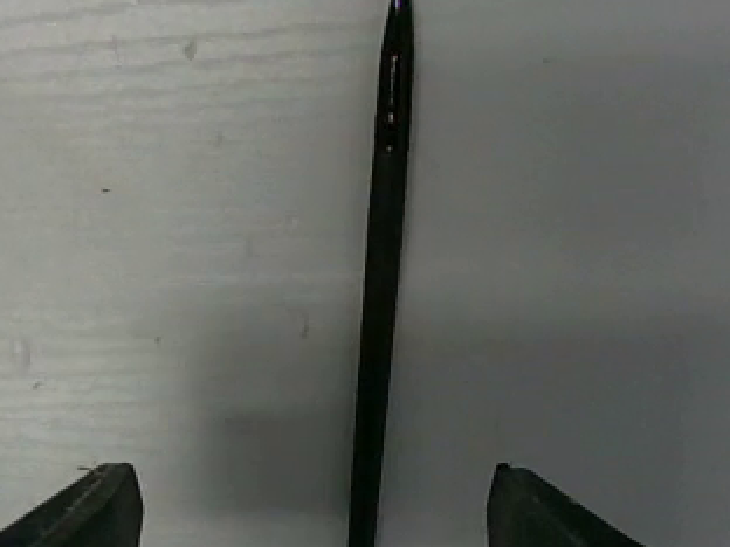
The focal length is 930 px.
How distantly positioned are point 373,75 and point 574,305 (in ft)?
0.175

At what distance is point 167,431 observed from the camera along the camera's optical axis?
0.171m

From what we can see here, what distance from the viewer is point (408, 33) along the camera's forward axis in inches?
6.17

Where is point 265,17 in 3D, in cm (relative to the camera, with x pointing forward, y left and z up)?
(15.7, 1.7, 4.2)

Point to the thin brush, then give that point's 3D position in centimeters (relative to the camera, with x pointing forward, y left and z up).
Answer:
[373, 340], at (16.5, -0.1, -1.2)

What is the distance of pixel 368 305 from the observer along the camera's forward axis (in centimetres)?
16.4

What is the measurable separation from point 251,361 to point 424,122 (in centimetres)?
5.2

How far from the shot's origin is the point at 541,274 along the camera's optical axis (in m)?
0.166

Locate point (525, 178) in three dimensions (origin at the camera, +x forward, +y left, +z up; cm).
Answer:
(16.2, -2.7, 1.6)

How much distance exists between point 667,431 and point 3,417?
0.125 m

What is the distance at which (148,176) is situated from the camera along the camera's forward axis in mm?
162

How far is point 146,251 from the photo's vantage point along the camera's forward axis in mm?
164

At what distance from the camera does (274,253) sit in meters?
0.165

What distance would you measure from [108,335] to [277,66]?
0.187ft

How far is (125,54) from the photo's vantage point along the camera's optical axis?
158 millimetres
